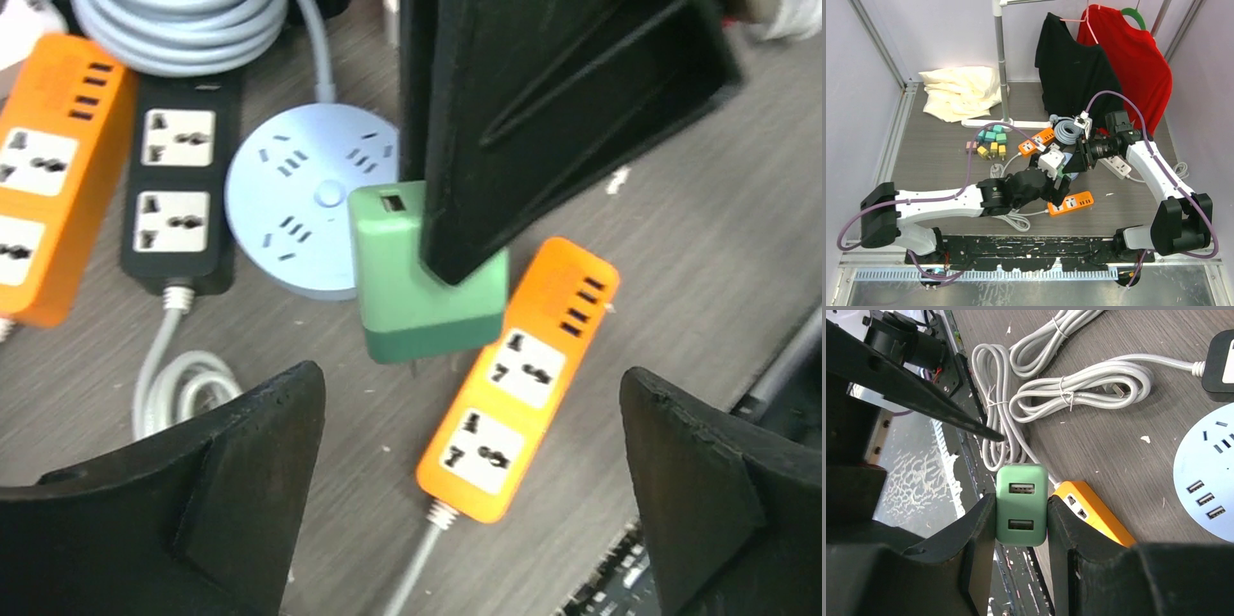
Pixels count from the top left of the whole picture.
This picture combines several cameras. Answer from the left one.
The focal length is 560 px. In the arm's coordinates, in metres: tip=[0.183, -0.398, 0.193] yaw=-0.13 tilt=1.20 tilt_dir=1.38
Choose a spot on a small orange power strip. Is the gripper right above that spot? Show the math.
Small orange power strip: at (514, 387)
Where the gripper would land: (423, 438)
Gap right in the image ~ 0.044 m
Gap up in the image ~ 0.025 m
Image right, in the arm's axes = (cos(yaw), sin(yaw)) = (cos(-0.13), sin(-0.13)) = (0.992, -0.130)
Image up, in the arm's axes = (-sin(yaw), cos(yaw)) = (0.130, 0.992)
Move = gap right * image right + gap up * image up = 0.044 * (0.992, -0.130) + 0.025 * (0.130, 0.992) = (0.047, 0.019) m
Target = tip + move = (0.183, -0.398) + (0.047, 0.019) = (0.230, -0.379) m
Distance to move = sqrt(0.047**2 + 0.019**2) = 0.051 m
Lined up (within 0.02 m)? 0.051 >= 0.02, so no
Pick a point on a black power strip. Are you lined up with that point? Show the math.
Black power strip: at (177, 180)
Where the gripper would land: (423, 438)
Gap right in the image ~ -0.139 m
Gap up in the image ~ 0.128 m
Image right, in the arm's axes = (cos(yaw), sin(yaw)) = (cos(-0.13), sin(-0.13)) = (0.992, -0.130)
Image up, in the arm's axes = (-sin(yaw), cos(yaw)) = (0.130, 0.992)
Move = gap right * image right + gap up * image up = -0.139 * (0.992, -0.130) + 0.128 * (0.130, 0.992) = (-0.121, 0.145) m
Target = tip + move = (0.183, -0.398) + (-0.121, 0.145) = (0.062, -0.253) m
Distance to move = sqrt((-0.121)**2 + 0.145**2) = 0.189 m
Lined up (within 0.02 m)? 0.189 >= 0.02, so no
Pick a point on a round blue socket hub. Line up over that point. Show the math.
Round blue socket hub: at (307, 192)
Where the gripper would land: (423, 438)
Gap right in the image ~ -0.071 m
Gap up in the image ~ 0.126 m
Image right, in the arm's axes = (cos(yaw), sin(yaw)) = (cos(-0.13), sin(-0.13)) = (0.992, -0.130)
Image up, in the arm's axes = (-sin(yaw), cos(yaw)) = (0.130, 0.992)
Move = gap right * image right + gap up * image up = -0.071 * (0.992, -0.130) + 0.126 * (0.130, 0.992) = (-0.054, 0.134) m
Target = tip + move = (0.183, -0.398) + (-0.054, 0.134) = (0.129, -0.264) m
Distance to move = sqrt((-0.054)**2 + 0.134**2) = 0.144 m
Lined up before the move (within 0.02 m)? 0.144 >= 0.02, so no
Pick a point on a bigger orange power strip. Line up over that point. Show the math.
Bigger orange power strip: at (24, 192)
Where the gripper would land: (423, 438)
Gap right in the image ~ -0.211 m
Gap up in the image ~ 0.115 m
Image right, in the arm's axes = (cos(yaw), sin(yaw)) = (cos(-0.13), sin(-0.13)) = (0.992, -0.130)
Image up, in the arm's axes = (-sin(yaw), cos(yaw)) = (0.130, 0.992)
Move = gap right * image right + gap up * image up = -0.211 * (0.992, -0.130) + 0.115 * (0.130, 0.992) = (-0.194, 0.142) m
Target = tip + move = (0.183, -0.398) + (-0.194, 0.142) = (-0.011, -0.256) m
Distance to move = sqrt((-0.194)**2 + 0.142**2) = 0.240 m
Lined up before the move (within 0.02 m)? 0.240 >= 0.02, so no
